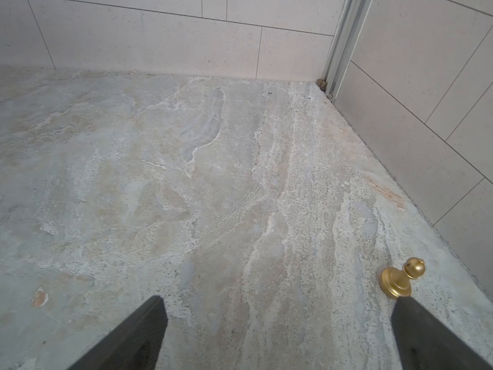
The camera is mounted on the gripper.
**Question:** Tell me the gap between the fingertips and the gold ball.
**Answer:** ~133mm

